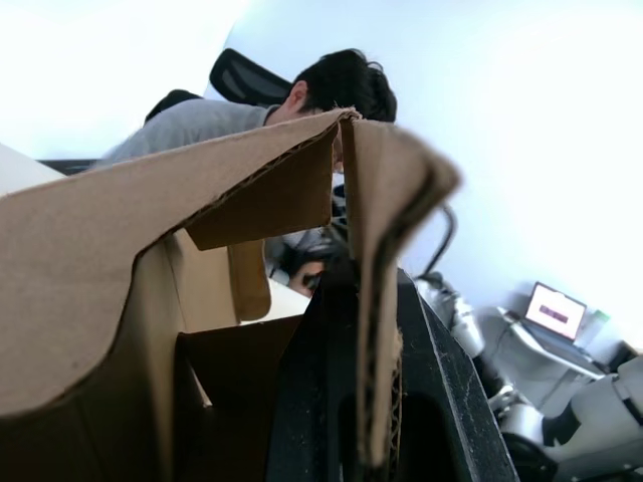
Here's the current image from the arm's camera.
How far away does the surface at x=209, y=125 sit from the point where this was shot in mm? Reply in plain English. Answer: About 863 mm.
Compare the surface at x=552, y=446 with the surface at x=176, y=342: which one is closer to the camera? Reply in plain English. Answer: The surface at x=176, y=342, it seems.
Camera-to-surface at x=528, y=436 range in mm? Reply in plain English. Answer: 341 mm or so.
What is the distance between the camera and the surface at x=420, y=356 in mm? Reply in plain English. Answer: Approximately 64 mm.
what's the real distance the surface at x=261, y=164 to the surface at x=21, y=385
In mm, please. Reply in plain English. Answer: Estimated: 53 mm.
